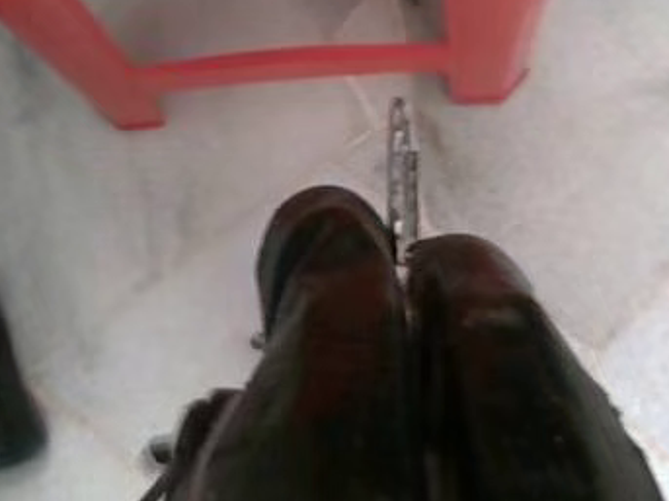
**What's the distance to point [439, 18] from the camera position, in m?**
around 0.601 m

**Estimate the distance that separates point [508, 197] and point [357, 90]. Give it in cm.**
around 14.2 cm

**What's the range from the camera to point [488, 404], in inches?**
around 2.5 in

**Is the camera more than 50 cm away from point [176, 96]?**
yep

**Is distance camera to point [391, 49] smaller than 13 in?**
nope

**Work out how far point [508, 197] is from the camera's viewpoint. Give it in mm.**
around 607 mm

